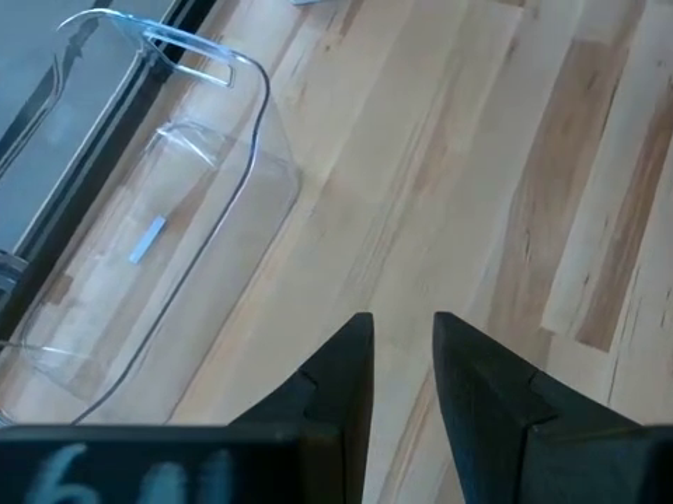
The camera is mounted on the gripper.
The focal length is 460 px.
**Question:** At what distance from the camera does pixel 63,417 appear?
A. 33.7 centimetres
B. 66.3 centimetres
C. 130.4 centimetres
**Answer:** A

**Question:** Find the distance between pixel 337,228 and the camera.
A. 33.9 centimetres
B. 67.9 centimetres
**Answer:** A

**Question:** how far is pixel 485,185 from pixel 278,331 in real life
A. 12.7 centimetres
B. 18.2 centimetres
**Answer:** B

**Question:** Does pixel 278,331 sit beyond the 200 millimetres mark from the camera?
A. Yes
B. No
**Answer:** A

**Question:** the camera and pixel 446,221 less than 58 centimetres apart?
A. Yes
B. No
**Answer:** A

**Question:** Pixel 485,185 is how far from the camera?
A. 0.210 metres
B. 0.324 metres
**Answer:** B

